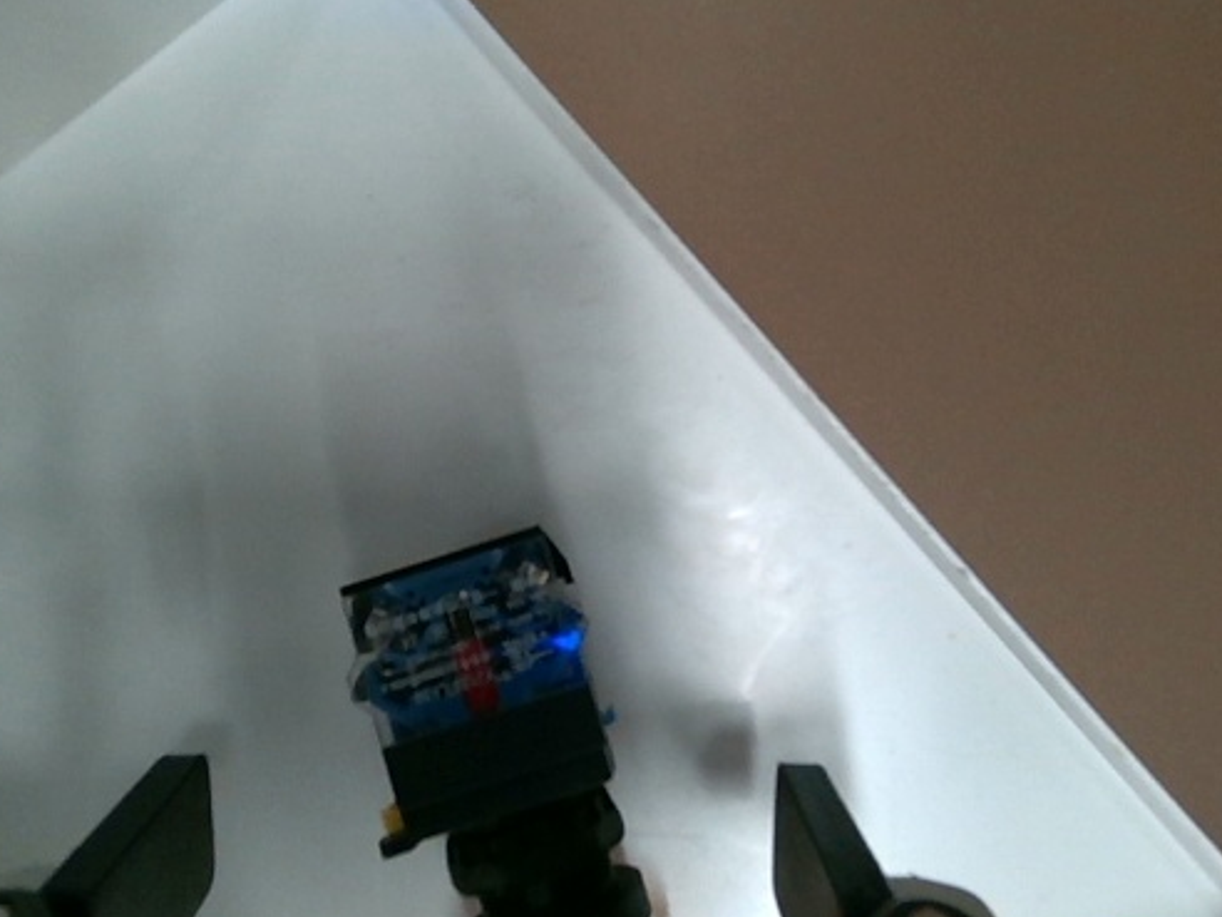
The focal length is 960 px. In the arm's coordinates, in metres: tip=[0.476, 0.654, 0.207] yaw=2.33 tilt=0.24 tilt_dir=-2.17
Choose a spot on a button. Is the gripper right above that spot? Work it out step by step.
Button: at (480, 679)
Spot straight below the gripper: (501, 786)
Gap right in the picture ≈ -0.001 m
Gap up in the picture ≈ 0.020 m
Picture right, in the arm's axes = (cos(yaw), sin(yaw)) = (cos(2.33), sin(2.33)) = (-0.688, 0.725)
Picture up, in the arm's axes = (-sin(yaw), cos(yaw)) = (-0.725, -0.688)
Move = gap right * picture right + gap up * picture up = -0.001 * (-0.688, 0.725) + 0.020 * (-0.725, -0.688) = (-0.014, -0.014) m
Target = tip + move = (0.476, 0.654) + (-0.014, -0.014) = (0.462, 0.640) m
Length of the move = sqrt((-0.014)^2 + (-0.014)^2) = 0.01980 m
Lined up (within 0.02 m)? 0.01980 < 0.02, so yes
